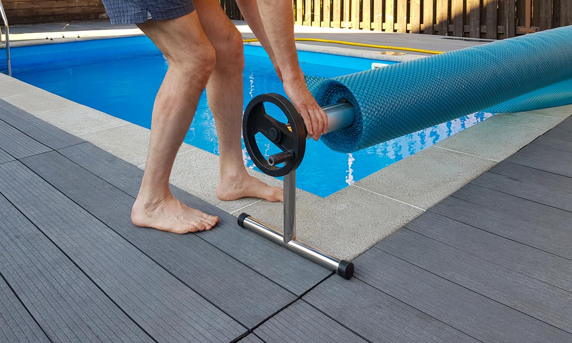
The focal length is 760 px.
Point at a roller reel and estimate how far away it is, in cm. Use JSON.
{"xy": [289, 162], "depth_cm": 211.3}
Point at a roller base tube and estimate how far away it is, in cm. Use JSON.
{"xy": [298, 246], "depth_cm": 229.0}
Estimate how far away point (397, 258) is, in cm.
227.1
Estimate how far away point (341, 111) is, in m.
2.236
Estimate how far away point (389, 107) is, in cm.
230.0
